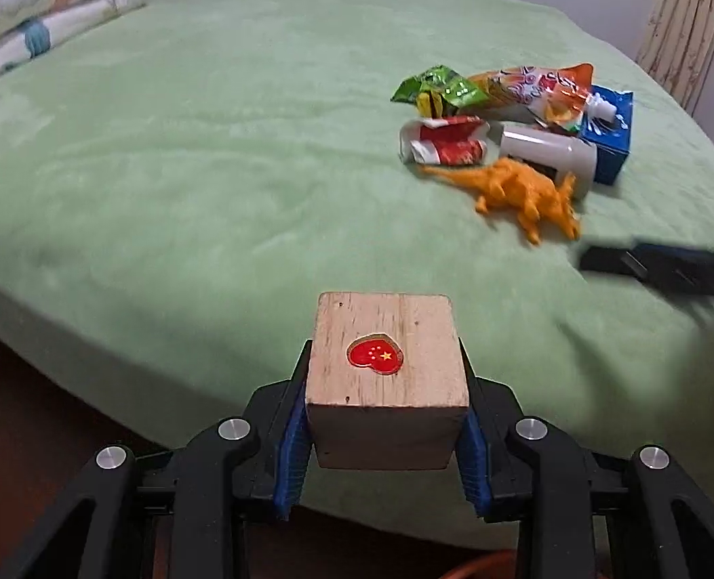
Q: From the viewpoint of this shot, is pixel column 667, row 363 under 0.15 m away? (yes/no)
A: no
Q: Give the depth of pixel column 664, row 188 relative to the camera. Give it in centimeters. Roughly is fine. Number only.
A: 33
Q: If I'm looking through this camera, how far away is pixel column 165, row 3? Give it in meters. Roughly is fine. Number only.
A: 1.00
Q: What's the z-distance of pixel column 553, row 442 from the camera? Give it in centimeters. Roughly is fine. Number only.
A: 7
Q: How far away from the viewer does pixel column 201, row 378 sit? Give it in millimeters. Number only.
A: 235
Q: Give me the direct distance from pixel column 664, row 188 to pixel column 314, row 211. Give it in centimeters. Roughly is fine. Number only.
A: 34
